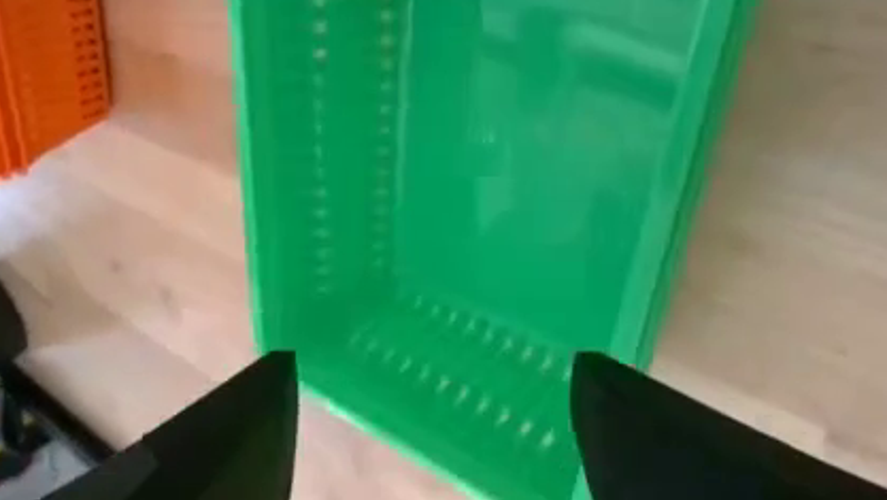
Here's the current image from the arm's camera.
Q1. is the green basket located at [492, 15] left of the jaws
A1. No.

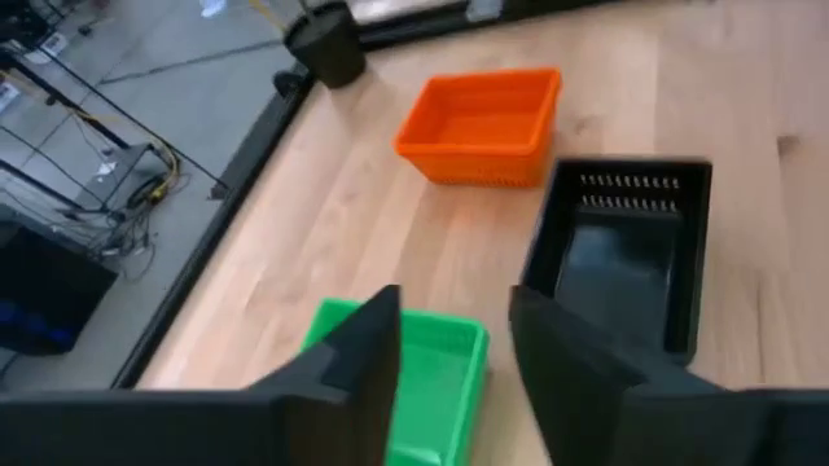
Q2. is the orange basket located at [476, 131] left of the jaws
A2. No.

